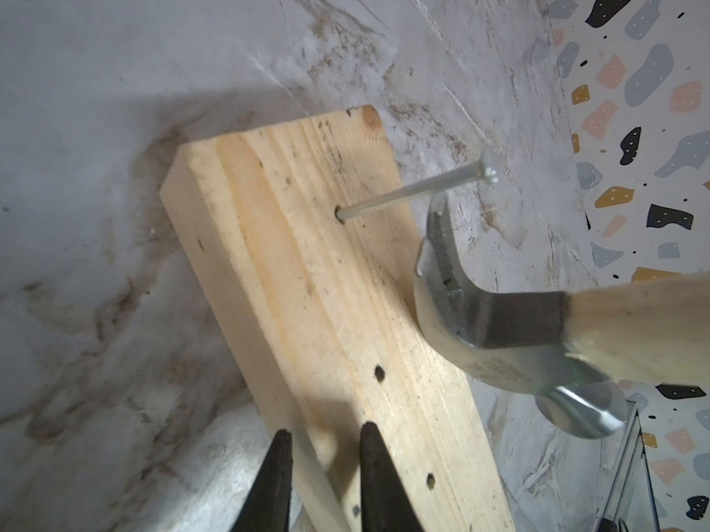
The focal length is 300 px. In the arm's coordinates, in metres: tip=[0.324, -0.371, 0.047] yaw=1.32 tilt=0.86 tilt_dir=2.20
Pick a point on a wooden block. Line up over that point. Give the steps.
Wooden block: at (306, 281)
Where the gripper would land: (314, 445)
Error right in the picture: about -0.009 m
Error up in the picture: about 0.046 m
Picture right, in the arm's axes = (cos(yaw), sin(yaw)) = (cos(1.32), sin(1.32)) = (0.248, 0.969)
Picture up, in the arm's axes = (-sin(yaw), cos(yaw)) = (-0.969, 0.248)
Move = error right * picture right + error up * picture up = -0.009 * (0.248, 0.969) + 0.046 * (-0.969, 0.248) = (-0.047, 0.003) m
New position = tip + move = (0.324, -0.371) + (-0.047, 0.003) = (0.277, -0.368) m
Distance to move = sqrt((-0.047)^2 + 0.003^2) = 0.047 m
Already lined up (within 0.02 m)? 0.047 >= 0.02, so no
